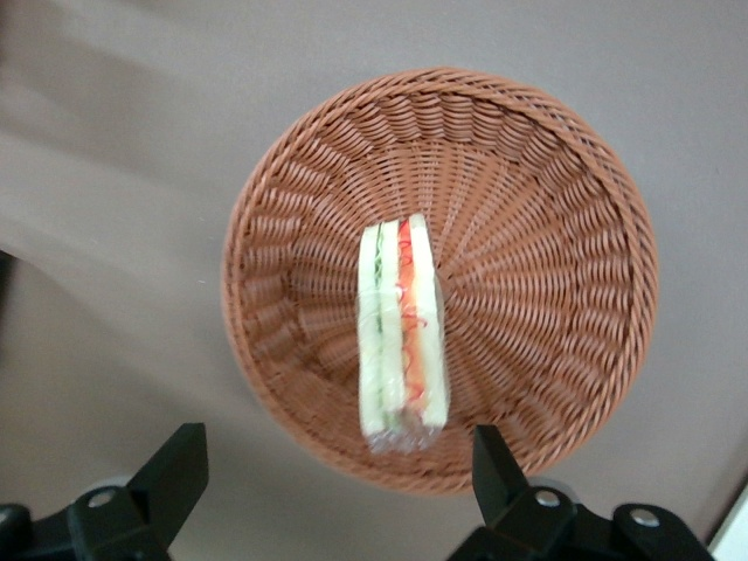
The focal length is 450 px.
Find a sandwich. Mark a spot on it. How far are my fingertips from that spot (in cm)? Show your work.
Where the fingertips would meet: pixel (343, 431), depth ≈ 16.3 cm
Sandwich: pixel (400, 332), depth ≈ 27.4 cm
Forward = object depth - fingertip depth = 27.4 - 16.3 = 11.1 cm
Right of the fingertips ≈ 2.6 cm
Down from the fingertips ≈ -2.5 cm
Total distance = sqrt(forward^2 + right^2 + down^2) = sqrt(11.1^2 + 2.6^2 + (-2.5)^2) = 11.7 cm
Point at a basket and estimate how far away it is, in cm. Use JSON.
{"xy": [549, 234], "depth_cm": 32.9}
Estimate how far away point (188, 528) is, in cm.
43.1
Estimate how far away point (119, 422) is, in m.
0.421
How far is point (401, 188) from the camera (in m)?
0.337
